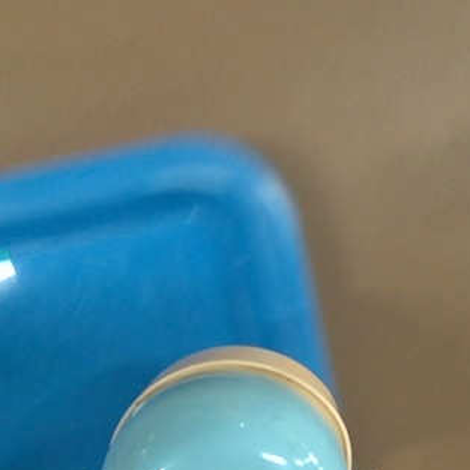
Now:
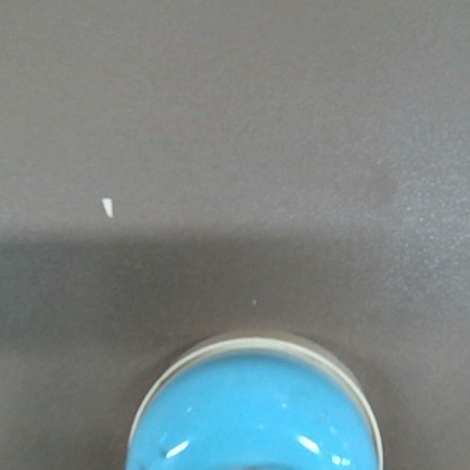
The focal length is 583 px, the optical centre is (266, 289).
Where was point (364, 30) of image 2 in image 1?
out of view
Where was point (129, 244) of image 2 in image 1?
out of view
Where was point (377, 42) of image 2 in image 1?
out of view
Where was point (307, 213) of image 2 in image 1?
out of view
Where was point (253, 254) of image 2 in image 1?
out of view
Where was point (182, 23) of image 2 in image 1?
out of view
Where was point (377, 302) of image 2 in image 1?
out of view
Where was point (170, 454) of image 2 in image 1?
moved
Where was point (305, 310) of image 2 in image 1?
out of view
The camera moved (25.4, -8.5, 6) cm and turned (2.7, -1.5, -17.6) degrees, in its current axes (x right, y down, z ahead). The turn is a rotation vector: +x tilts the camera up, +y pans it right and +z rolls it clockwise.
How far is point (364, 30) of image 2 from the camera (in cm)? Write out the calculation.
Same point in image 1: out of view, so can't triangulate
Depth by eye ≈ 14.7 cm
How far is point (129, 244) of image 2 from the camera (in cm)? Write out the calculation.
Same point in image 1: out of view, so can't triangulate
Depth by eye ≈ 15.2 cm
